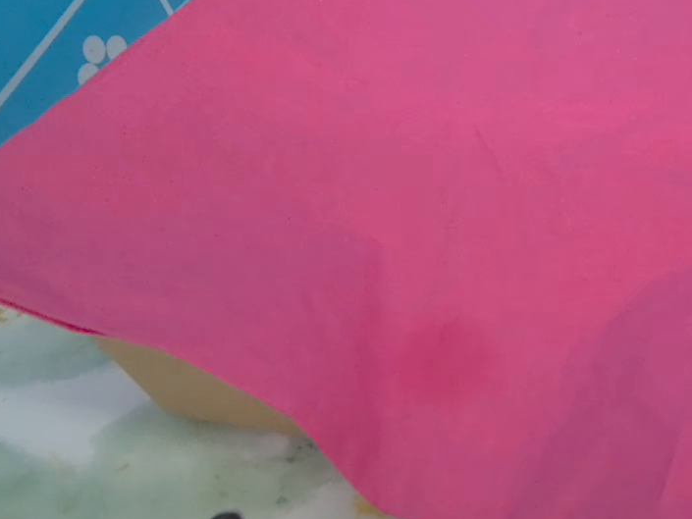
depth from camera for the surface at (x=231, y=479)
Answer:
210mm
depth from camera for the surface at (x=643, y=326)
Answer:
141mm
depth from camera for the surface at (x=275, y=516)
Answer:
200mm
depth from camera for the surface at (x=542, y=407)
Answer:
141mm
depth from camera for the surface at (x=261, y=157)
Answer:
205mm
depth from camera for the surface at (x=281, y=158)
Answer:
205mm
